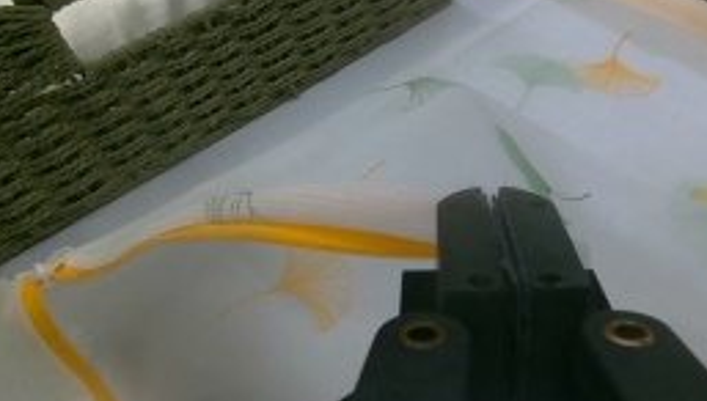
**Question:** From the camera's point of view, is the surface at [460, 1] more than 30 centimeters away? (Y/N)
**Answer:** Y

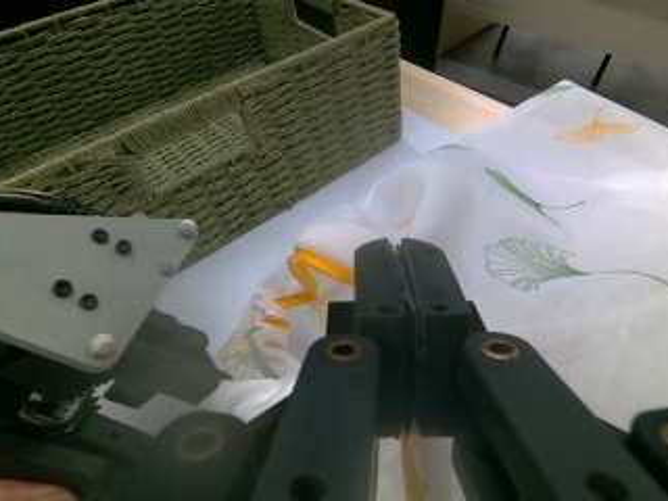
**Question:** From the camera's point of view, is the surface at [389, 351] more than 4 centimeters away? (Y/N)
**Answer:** Y

